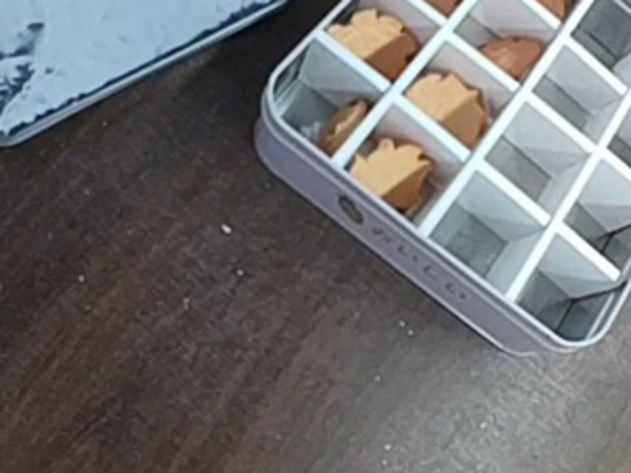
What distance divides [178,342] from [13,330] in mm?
77

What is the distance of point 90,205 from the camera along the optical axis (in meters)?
0.317

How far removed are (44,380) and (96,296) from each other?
45 millimetres

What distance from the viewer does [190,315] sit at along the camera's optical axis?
1.035ft

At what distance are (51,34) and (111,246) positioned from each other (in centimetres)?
11.3

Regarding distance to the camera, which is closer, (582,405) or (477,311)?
(477,311)

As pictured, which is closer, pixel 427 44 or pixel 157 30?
pixel 427 44

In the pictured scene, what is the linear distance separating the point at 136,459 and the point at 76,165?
0.138 m

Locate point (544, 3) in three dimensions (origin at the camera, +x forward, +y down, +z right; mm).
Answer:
(344, -123, 121)

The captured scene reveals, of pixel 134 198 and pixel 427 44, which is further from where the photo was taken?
pixel 134 198

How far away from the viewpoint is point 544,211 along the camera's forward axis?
0.295m

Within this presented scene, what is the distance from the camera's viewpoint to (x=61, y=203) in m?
0.315

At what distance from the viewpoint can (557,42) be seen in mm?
312

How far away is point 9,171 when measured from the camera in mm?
313

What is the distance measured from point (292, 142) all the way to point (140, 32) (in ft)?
0.364

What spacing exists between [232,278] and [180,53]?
112 millimetres

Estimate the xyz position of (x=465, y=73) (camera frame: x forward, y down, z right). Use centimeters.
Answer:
(32.0, -7.7, 7.1)

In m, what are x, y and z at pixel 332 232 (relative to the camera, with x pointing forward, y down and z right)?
(0.333, -0.002, 0.008)

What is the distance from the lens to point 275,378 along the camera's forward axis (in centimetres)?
31.6

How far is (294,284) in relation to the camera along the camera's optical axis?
12.82 inches

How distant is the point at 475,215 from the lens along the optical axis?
0.333 metres
